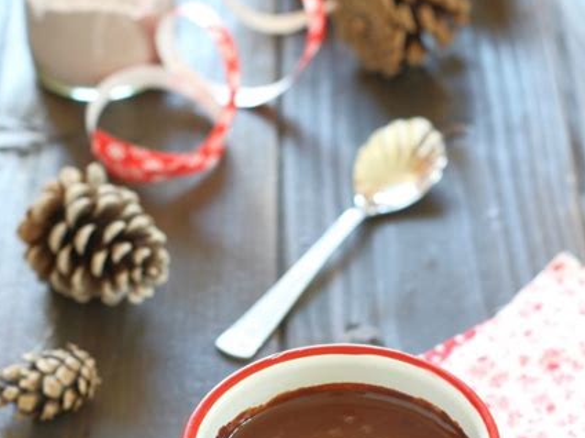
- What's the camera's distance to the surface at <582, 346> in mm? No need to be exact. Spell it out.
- seven hundred twenty-nine millimetres
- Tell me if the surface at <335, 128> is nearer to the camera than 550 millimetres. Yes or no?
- no
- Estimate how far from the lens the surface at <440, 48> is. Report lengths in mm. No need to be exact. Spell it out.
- eight hundred sixty-seven millimetres
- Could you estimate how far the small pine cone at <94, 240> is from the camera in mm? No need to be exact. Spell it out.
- seven hundred forty-nine millimetres
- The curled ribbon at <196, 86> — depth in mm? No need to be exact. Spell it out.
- eight hundred thirty-nine millimetres
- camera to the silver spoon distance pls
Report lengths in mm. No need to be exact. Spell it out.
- seven hundred ninety-six millimetres
